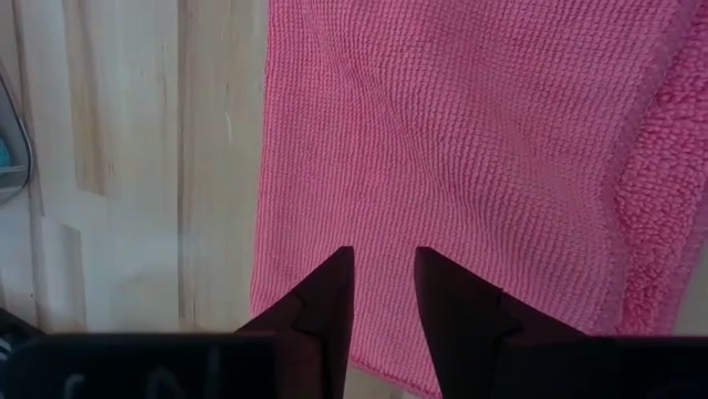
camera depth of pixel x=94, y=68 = 20 centimeters
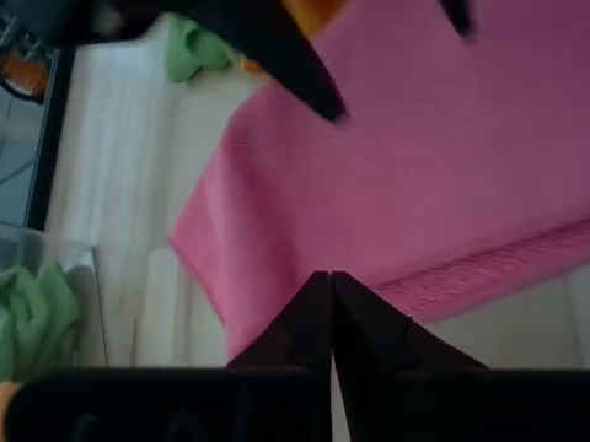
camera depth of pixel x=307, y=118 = 22 centimeters
